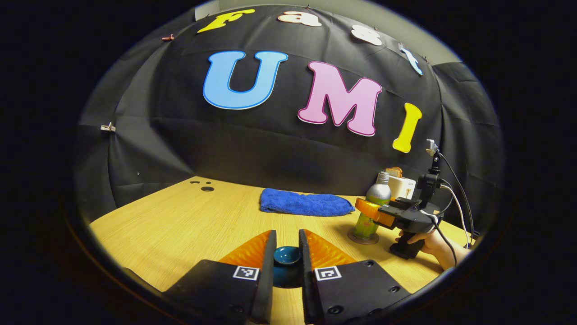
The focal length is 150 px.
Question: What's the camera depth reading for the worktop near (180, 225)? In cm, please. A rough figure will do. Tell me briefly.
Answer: The distance between the lens and the worktop near (180, 225) is 24 centimetres.

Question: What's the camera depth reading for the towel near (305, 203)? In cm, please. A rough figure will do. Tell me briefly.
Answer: The distance between the lens and the towel near (305, 203) is 48 centimetres.

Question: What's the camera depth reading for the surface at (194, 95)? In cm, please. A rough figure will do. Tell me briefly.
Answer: The distance between the lens and the surface at (194, 95) is 44 centimetres.

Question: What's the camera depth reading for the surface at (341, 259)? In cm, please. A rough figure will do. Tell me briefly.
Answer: The distance between the lens and the surface at (341, 259) is 8 centimetres.

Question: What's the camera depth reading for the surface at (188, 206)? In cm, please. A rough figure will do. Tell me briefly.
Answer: The distance between the lens and the surface at (188, 206) is 34 centimetres.

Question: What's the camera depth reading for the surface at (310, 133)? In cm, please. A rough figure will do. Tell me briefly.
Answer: The distance between the lens and the surface at (310, 133) is 56 centimetres.

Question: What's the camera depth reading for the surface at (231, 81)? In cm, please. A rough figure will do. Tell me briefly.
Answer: From the lens, the surface at (231, 81) is about 45 centimetres away.

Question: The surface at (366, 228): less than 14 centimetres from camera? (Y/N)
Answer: N

